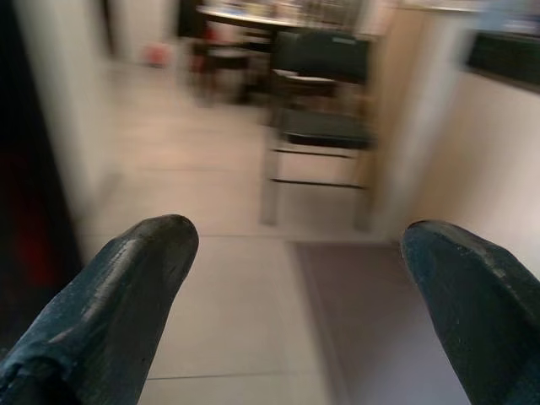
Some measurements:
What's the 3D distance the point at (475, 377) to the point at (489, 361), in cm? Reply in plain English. Somewhere around 0.7 centimetres.
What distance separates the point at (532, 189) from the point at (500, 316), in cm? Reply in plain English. About 97.2 centimetres apart.
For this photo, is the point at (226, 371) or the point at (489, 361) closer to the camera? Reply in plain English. The point at (489, 361) is closest.
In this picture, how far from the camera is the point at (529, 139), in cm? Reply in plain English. Somewhere near 83.4 centimetres.
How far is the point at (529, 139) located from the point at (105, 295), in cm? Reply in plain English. My estimate is 103.4 centimetres.
